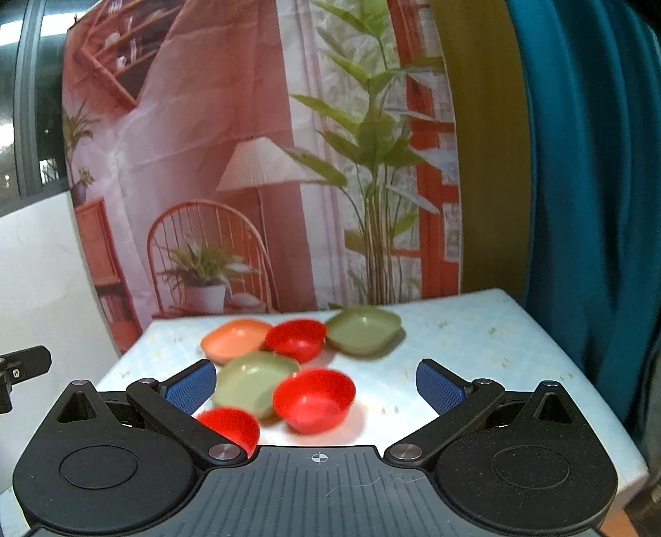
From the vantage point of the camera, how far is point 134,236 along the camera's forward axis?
858mm

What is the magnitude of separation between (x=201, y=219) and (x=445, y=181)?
0.655m

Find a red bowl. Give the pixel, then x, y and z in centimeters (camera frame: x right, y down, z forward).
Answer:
(314,400), at (-0.8, 17.3, 45.7)

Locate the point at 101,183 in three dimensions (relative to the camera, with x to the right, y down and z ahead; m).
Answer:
(-0.736, -0.353, 0.802)

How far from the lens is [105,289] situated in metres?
0.957

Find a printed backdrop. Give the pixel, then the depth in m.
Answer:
(256, 165), 0.732 m

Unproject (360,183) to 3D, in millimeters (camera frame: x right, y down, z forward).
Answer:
(100, -254, 717)

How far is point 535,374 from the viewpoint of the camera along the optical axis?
1.342 ft

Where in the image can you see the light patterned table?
[475, 343]

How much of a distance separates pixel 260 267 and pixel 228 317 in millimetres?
164

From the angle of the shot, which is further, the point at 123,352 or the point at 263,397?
the point at 123,352

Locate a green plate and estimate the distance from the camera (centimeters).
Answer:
(366, 329), 64.5 centimeters

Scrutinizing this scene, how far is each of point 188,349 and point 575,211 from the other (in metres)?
0.859

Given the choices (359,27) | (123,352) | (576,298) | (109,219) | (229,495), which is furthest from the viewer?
(123,352)

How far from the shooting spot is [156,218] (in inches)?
32.47

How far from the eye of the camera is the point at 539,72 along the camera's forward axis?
39.5cm

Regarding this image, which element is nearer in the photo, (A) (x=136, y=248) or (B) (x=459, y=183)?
(B) (x=459, y=183)

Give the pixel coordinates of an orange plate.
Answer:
(236, 340)

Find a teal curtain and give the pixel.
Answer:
(599,207)

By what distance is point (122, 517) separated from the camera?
3.2cm

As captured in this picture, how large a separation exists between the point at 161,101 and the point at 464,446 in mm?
980

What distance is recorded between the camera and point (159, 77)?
25.72 inches

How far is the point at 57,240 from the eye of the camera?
889mm
